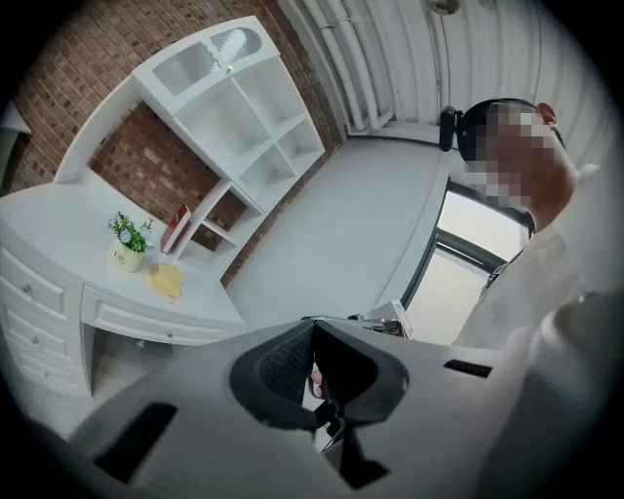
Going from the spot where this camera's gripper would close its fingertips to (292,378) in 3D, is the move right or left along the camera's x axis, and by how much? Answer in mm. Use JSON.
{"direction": "left", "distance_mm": 21}

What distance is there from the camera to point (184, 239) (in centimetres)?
61.2

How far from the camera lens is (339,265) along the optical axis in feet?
2.947

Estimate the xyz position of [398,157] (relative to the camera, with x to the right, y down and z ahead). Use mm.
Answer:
(796, -847, 1132)

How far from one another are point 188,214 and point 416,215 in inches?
51.51

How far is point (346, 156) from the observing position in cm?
141.7

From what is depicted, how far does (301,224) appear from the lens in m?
1.188

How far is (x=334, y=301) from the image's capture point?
0.808 m

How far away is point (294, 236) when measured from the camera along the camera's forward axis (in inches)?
45.72

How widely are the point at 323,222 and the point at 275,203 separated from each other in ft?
1.275

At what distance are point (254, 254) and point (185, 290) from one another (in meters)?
0.768

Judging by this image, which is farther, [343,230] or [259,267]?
[259,267]

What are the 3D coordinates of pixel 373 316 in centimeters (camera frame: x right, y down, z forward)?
(9.4, 10.5, 20.5)

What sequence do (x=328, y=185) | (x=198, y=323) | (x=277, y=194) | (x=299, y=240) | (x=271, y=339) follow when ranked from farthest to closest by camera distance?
1. (x=328, y=185)
2. (x=299, y=240)
3. (x=277, y=194)
4. (x=198, y=323)
5. (x=271, y=339)

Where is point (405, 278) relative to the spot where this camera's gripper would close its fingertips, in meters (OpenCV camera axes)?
(0.474, 0.104, 0.579)

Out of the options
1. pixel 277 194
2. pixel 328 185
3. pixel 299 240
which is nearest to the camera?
pixel 277 194

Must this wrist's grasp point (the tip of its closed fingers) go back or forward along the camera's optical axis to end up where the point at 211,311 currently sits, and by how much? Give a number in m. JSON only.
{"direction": "forward", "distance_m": 0.403}

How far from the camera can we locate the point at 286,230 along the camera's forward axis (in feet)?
4.045

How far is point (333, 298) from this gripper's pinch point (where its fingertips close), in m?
0.756

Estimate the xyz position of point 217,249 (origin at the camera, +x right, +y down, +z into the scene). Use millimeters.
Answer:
(-664, 6, 929)

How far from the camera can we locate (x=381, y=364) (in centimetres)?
5.0

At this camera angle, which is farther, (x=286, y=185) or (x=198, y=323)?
(x=286, y=185)

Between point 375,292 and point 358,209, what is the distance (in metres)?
0.609

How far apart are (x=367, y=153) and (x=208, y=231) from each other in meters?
1.614

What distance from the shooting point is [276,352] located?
0.063 m

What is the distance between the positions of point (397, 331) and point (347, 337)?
140 millimetres
